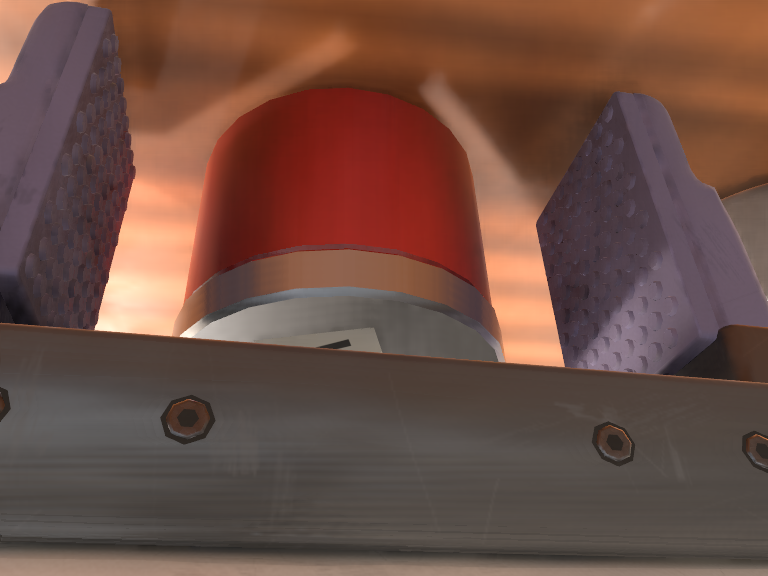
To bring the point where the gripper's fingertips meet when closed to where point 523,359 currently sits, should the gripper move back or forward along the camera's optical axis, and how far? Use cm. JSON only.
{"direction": "forward", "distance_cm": 9.3}

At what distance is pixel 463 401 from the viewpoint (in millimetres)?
69

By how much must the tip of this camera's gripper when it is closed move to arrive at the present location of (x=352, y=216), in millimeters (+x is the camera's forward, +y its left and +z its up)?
(-19, 1, -18)

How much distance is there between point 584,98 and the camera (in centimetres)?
13.3

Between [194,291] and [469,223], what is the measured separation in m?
0.052

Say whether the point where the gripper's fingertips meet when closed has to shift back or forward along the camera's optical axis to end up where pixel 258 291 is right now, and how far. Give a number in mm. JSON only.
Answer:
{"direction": "back", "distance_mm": 26}

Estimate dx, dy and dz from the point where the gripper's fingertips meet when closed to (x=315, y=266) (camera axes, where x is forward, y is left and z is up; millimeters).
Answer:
(-26, 6, -26)

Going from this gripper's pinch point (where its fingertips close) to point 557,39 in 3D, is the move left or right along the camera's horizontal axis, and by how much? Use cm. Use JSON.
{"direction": "right", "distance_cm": 3.6}

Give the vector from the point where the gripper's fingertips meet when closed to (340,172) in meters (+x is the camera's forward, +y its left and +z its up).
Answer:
(-0.013, 0.003, -0.010)

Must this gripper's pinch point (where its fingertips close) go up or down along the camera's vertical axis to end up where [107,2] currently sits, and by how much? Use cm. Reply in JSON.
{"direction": "up", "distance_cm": 1.9}

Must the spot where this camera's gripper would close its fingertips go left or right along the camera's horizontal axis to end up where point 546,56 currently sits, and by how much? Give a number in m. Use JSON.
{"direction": "right", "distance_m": 0.035}

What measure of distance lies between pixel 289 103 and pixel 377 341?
5.0cm

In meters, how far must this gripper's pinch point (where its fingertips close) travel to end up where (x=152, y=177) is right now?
0.051

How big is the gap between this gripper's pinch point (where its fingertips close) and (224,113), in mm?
28

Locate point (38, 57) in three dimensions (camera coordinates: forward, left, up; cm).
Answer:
(9.4, 4.9, 3.3)

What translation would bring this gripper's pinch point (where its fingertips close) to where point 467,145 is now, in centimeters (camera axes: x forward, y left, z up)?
(1.4, -2.2, 0.1)

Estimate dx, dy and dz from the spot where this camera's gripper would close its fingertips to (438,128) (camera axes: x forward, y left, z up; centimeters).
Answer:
(0.5, -1.5, 0.2)

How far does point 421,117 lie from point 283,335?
5.2 centimetres

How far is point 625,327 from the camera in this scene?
109mm

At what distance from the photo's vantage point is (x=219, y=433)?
0.203 feet
